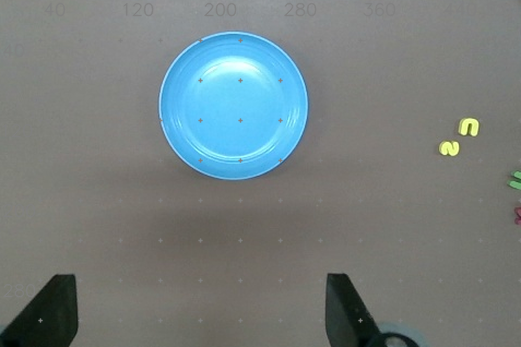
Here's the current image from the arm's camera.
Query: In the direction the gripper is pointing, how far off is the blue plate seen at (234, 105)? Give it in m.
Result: 0.422 meters
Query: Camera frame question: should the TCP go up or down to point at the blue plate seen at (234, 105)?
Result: up
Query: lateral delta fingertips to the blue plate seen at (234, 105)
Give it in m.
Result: right by 0.016 meters
